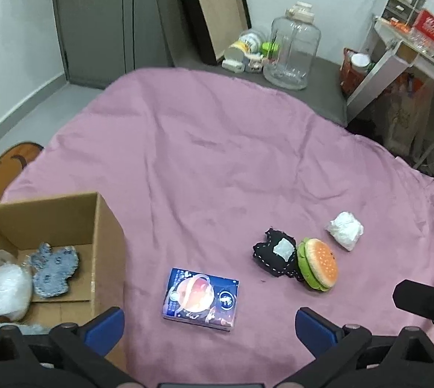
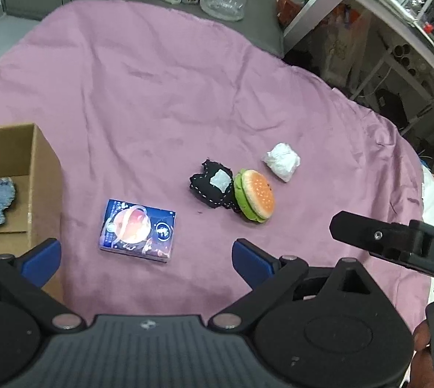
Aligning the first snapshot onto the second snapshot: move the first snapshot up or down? Up.
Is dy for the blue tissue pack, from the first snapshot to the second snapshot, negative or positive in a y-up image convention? Positive.
